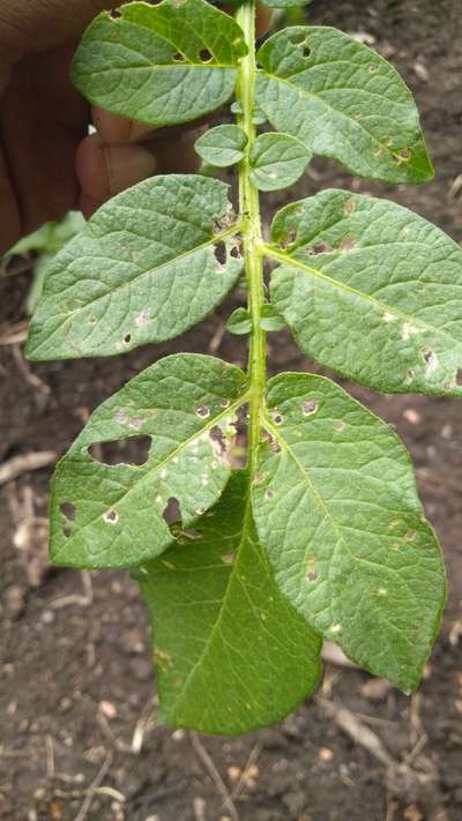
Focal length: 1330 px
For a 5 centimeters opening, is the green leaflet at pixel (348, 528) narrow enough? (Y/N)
Y
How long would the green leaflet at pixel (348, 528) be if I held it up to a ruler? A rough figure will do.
7 centimeters
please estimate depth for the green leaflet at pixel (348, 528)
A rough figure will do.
27 centimeters
